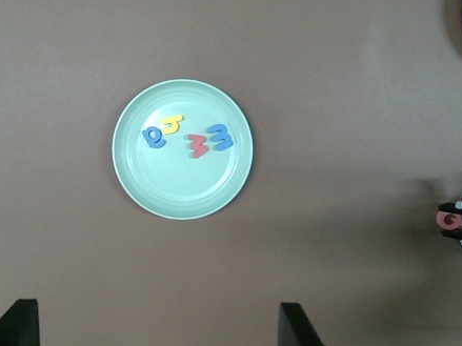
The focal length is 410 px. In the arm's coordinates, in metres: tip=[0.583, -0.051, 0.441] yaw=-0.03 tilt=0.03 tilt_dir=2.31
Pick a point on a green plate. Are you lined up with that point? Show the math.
Green plate: at (180, 177)
Spot straight below the gripper: (184, 190)
Error right in the picture ≈ -0.007 m
Error up in the picture ≈ 0.020 m
Picture right, in the arm's axes = (cos(yaw), sin(yaw)) = (cos(-0.03), sin(-0.03)) = (1.000, -0.030)
Picture up, in the arm's axes = (-sin(yaw), cos(yaw)) = (0.030, 1.000)
Move = error right * picture right + error up * picture up = -0.007 * (1.000, -0.030) + 0.020 * (0.030, 1.000) = (-0.006, 0.020) m
Target = tip + move = (0.583, -0.051) + (-0.006, 0.020) = (0.577, -0.031) m
Distance to move = sqrt((-0.006)^2 + 0.020^2) = 0.021 m
Lined up (within 0.02 m)? 0.021 >= 0.02, so no
